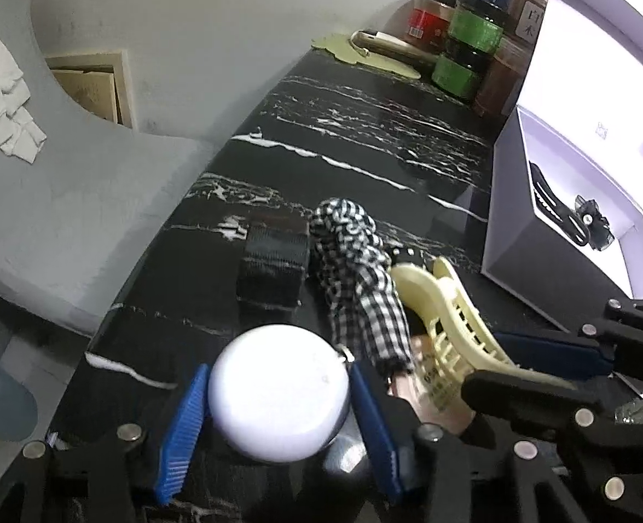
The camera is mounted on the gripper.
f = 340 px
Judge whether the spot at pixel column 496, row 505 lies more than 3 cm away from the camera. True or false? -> true
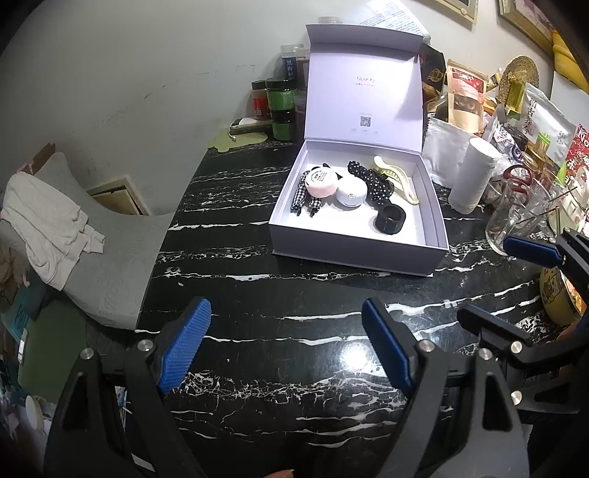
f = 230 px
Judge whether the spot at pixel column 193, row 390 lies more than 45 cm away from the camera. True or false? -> false
